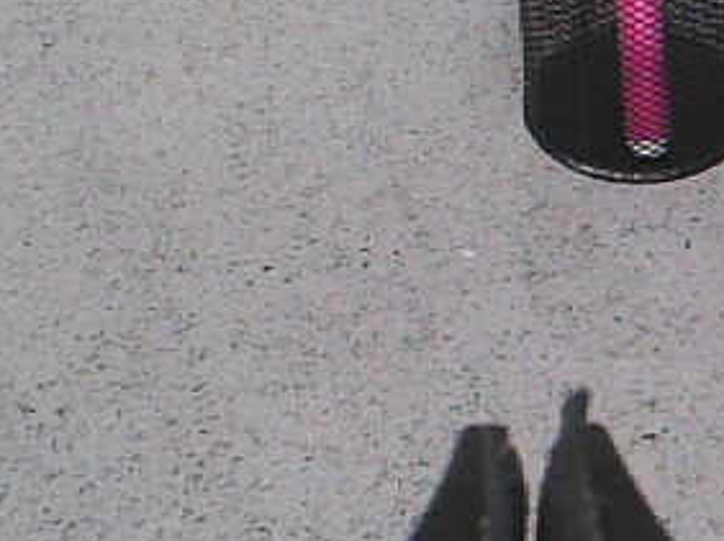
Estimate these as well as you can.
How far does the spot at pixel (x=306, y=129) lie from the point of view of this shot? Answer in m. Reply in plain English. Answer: It's roughly 0.45m from the lens.
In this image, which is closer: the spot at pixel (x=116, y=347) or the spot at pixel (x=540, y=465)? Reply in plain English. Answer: The spot at pixel (x=540, y=465) is in front.
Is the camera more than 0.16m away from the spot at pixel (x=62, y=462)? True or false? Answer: True
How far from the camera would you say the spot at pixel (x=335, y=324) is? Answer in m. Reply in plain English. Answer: About 0.39m.
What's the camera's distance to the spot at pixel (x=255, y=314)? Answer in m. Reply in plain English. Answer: Estimated at 0.39m.
